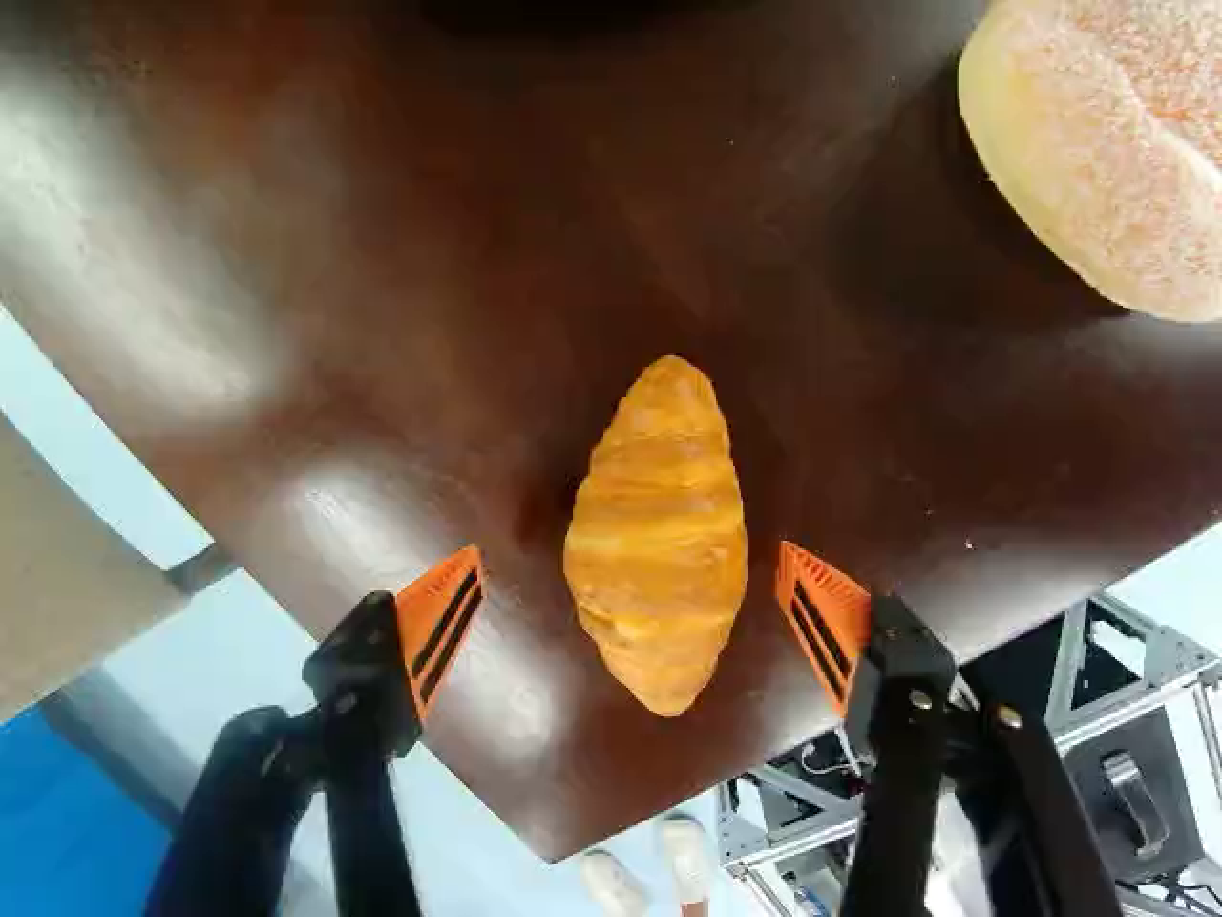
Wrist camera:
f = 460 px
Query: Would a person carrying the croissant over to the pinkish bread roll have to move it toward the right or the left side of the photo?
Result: Right
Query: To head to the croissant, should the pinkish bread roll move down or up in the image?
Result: Down
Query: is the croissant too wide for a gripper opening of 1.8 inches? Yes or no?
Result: Yes
